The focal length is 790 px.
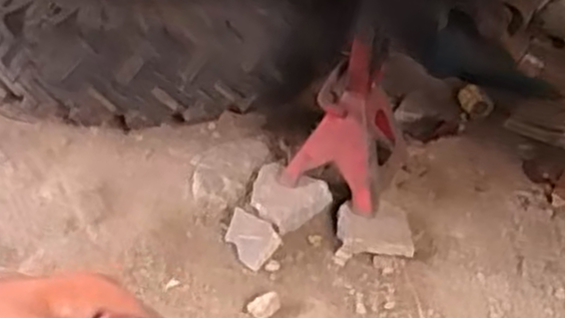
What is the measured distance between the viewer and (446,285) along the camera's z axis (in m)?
1.125

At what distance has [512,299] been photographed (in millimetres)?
1098

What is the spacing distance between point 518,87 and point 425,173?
359 mm

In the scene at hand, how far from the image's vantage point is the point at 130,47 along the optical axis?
4.231 ft

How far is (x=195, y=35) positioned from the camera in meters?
1.297

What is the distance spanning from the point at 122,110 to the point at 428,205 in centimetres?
53.0

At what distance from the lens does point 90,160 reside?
1.412 meters

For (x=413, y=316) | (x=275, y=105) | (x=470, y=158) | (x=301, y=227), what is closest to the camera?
(x=413, y=316)

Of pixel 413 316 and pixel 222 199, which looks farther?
pixel 222 199

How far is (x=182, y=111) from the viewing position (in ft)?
4.471

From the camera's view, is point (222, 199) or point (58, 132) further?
point (58, 132)

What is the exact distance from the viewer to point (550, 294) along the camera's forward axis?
3.595 feet

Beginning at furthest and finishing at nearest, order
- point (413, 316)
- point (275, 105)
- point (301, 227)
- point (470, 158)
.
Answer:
point (275, 105) > point (470, 158) > point (301, 227) > point (413, 316)

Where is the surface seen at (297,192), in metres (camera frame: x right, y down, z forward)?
(0.024, 0.052, 1.226)

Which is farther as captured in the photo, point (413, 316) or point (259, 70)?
point (259, 70)

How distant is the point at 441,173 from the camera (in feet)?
4.272

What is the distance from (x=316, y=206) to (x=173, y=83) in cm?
32.6

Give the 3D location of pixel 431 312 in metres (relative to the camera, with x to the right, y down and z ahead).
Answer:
(0.205, 0.212, 1.092)

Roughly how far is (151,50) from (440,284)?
0.589 m

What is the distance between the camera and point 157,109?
134.0cm

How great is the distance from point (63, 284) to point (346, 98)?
2.960 ft

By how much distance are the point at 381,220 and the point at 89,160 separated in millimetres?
547

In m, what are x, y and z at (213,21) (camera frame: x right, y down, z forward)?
(-0.114, -0.227, 1.310)
